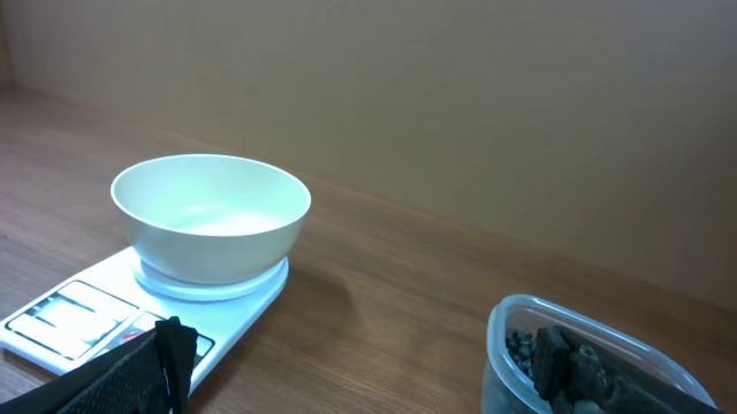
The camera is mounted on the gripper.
end effector tip to the scale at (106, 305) distance - 29.0 cm
the bowl at (213, 207) along-axis offset from fingertips - 29.3 cm
lateral gap from the fingertips to the bowl at (213, 207) - 16.6 cm to the left
